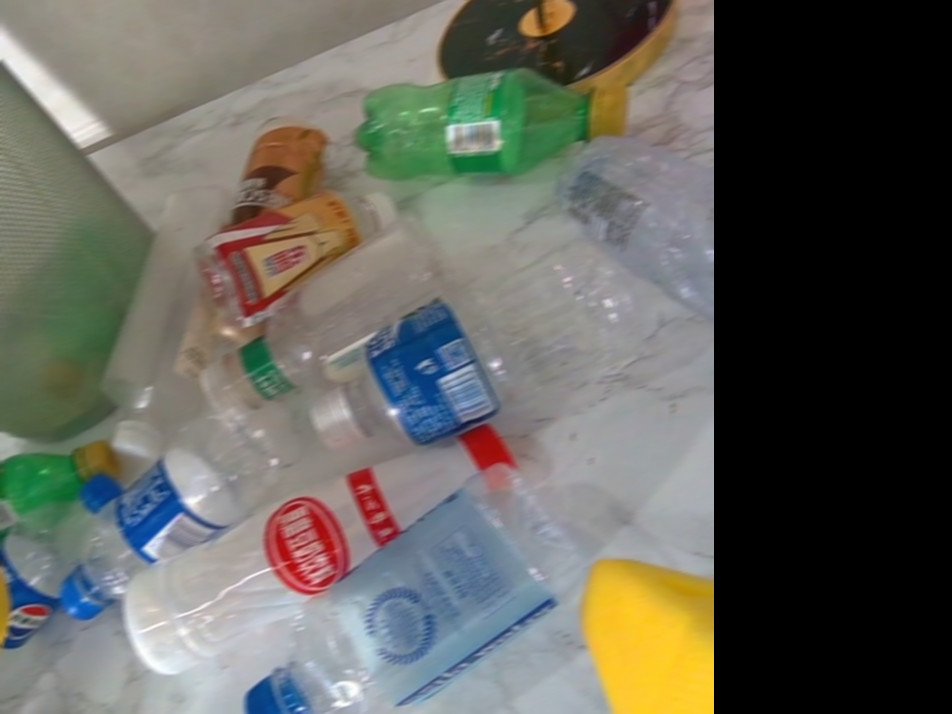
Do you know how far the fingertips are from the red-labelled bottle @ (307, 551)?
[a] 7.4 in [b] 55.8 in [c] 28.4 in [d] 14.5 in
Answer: [a]
